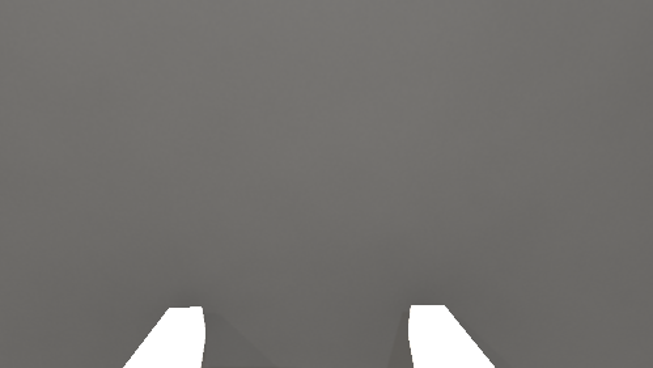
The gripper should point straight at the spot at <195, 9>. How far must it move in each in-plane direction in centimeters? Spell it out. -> Two centimetres left, then seven centimetres up
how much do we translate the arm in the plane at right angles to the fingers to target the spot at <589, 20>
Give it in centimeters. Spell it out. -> Five centimetres right, then six centimetres up
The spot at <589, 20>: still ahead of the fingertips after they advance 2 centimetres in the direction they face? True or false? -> False
